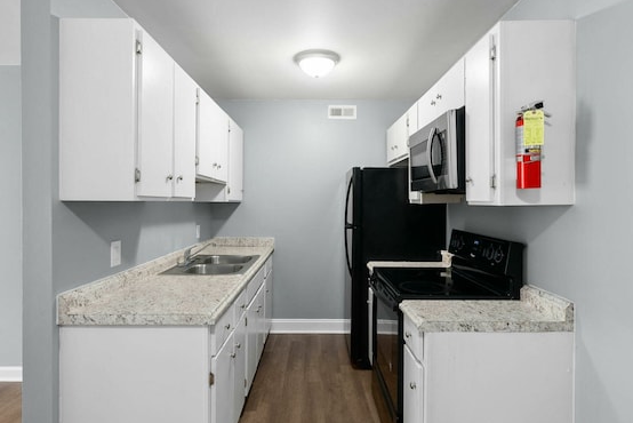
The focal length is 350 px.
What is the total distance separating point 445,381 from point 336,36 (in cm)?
217

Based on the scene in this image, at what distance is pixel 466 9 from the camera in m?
2.11

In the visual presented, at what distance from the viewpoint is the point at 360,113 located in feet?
13.0

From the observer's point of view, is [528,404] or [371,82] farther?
[371,82]

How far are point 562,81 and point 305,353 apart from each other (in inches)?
116

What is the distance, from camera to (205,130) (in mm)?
2474

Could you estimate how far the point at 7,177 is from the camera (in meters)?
2.80

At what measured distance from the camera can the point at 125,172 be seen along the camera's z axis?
152 cm

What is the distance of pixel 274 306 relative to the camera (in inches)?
157

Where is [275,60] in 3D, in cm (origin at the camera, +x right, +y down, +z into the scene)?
(-33, -123, 283)

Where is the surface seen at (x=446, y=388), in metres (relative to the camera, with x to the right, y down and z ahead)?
(0.56, 0.77, 1.56)

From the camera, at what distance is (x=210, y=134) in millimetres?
2611

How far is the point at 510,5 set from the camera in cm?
205

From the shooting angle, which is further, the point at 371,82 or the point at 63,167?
the point at 371,82

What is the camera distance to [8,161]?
9.19 ft

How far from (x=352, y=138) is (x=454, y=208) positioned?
1470 millimetres

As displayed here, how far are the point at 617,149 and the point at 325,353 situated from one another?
2.84 meters

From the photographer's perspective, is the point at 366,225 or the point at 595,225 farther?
the point at 366,225

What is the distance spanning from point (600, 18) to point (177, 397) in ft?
7.79

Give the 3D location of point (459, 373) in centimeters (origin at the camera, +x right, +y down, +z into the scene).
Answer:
(63, 71, 157)

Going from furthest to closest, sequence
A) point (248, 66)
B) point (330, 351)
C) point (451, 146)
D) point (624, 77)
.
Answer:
point (330, 351) > point (248, 66) > point (451, 146) > point (624, 77)

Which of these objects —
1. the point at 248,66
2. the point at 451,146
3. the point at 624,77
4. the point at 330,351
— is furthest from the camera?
the point at 330,351

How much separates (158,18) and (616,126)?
8.16 feet
